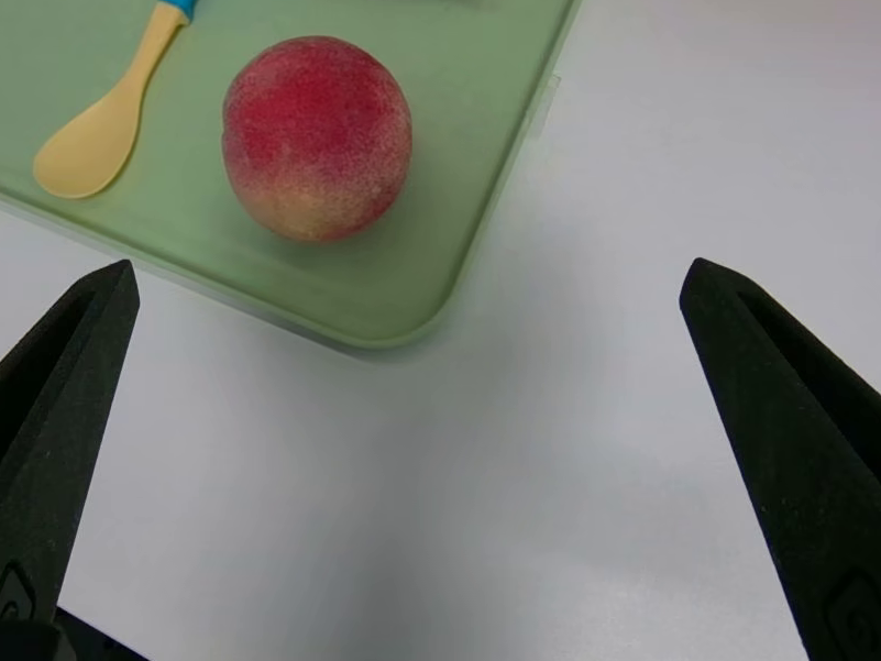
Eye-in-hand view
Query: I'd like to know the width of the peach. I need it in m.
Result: The estimated width of the peach is 0.068 m.
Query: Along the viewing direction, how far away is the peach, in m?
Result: The distance from the camera to the peach is 0.239 m.
